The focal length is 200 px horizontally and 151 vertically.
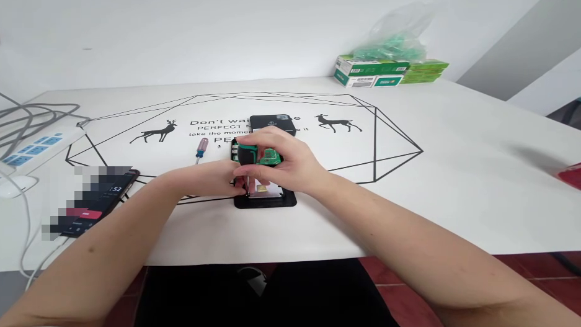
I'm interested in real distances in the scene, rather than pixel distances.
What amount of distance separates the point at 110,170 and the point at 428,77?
106.8cm

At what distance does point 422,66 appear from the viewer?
0.776 metres

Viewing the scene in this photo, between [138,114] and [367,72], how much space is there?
77.3 cm

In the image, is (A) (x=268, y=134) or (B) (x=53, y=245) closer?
(A) (x=268, y=134)

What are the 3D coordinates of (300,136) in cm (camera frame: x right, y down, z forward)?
(2.3, -8.9, 50.3)

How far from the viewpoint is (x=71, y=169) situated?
345 millimetres

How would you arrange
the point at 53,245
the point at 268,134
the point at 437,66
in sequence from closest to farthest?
the point at 268,134 < the point at 53,245 < the point at 437,66

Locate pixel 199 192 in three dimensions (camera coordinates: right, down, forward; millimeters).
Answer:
(-126, 55, 257)

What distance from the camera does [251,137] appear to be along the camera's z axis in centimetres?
20.5

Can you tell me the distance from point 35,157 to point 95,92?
1.526 feet

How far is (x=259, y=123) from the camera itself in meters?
0.492

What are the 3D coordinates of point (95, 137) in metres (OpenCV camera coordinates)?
(-0.502, -0.086, 0.394)

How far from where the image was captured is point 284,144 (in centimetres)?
21.0

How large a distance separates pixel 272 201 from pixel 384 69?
718 millimetres

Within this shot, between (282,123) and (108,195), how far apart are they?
0.425m

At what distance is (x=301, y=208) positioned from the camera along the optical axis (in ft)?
1.136

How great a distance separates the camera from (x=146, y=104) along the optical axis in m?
0.539

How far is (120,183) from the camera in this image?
306mm

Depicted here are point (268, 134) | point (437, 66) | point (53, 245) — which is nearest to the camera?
point (268, 134)

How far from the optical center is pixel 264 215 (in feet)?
1.066

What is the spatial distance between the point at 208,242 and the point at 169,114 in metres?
0.480

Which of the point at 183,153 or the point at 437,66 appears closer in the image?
the point at 183,153
